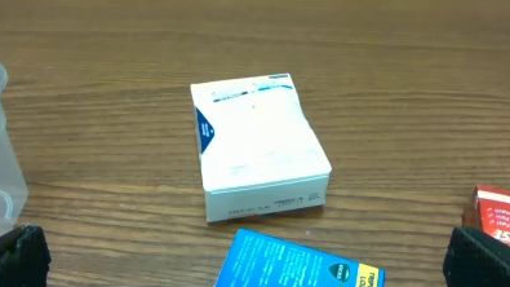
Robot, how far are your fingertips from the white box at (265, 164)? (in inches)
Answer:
The gap is 6.6 inches.
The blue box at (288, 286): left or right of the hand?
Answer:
Hmm, right.
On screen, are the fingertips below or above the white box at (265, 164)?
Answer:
The fingertips appear below the white box at (265, 164) in the image.
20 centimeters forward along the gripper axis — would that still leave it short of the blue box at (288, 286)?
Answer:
Nope.
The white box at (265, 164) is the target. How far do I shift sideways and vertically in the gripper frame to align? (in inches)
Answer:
The gripper should go 0.6 inches to the right and 3.0 inches down.
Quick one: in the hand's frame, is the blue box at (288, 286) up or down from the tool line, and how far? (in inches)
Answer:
The gripper's vertical error to the blue box at (288, 286), expressed in its own frame, is 4.0 inches down.
